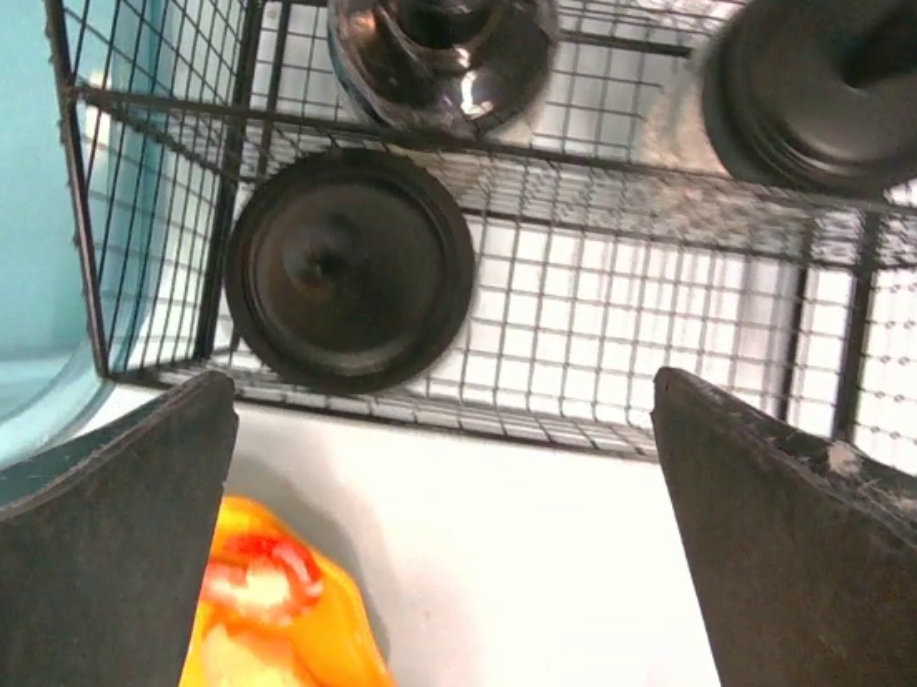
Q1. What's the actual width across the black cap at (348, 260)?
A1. The breadth of the black cap at (348, 260) is about 2.4 in.

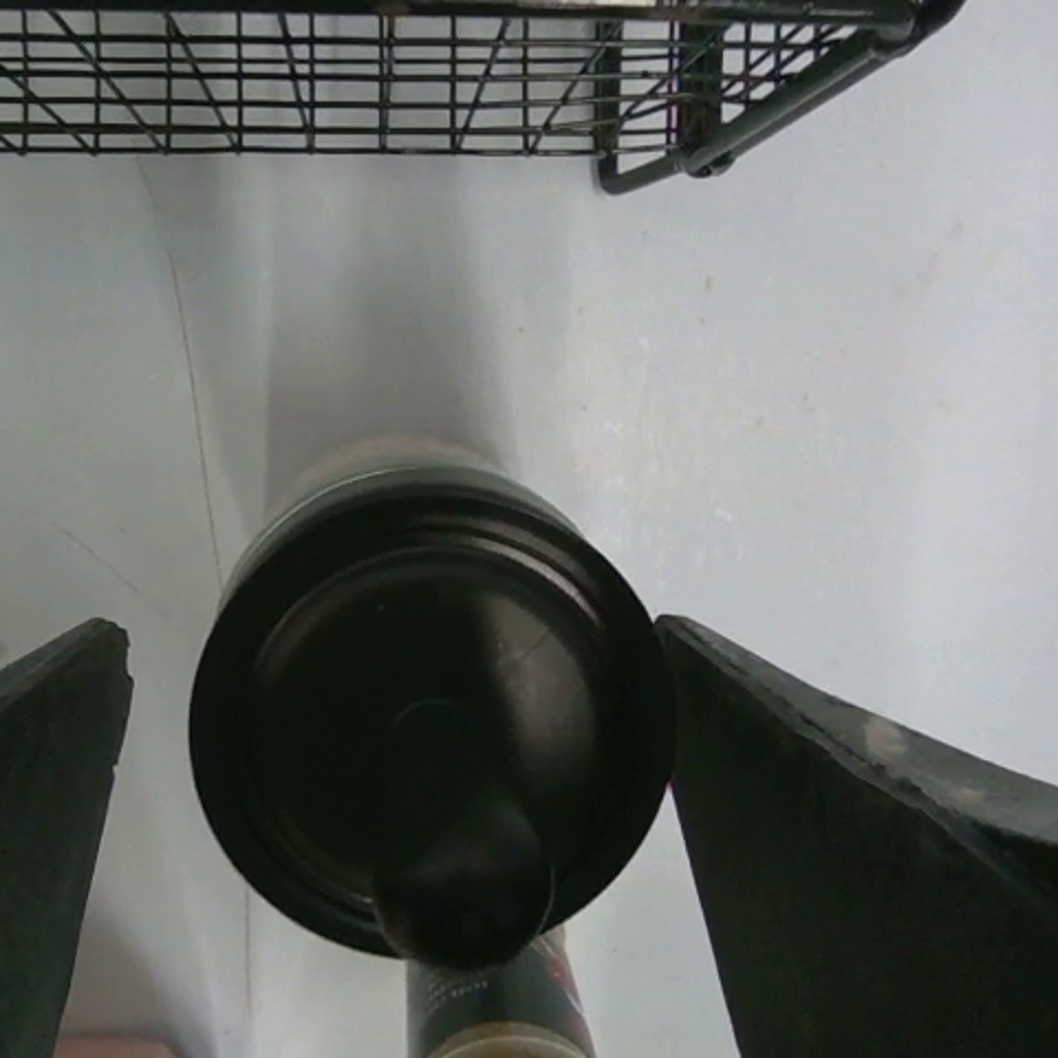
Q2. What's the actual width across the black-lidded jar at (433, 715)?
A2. The breadth of the black-lidded jar at (433, 715) is about 2.4 in.

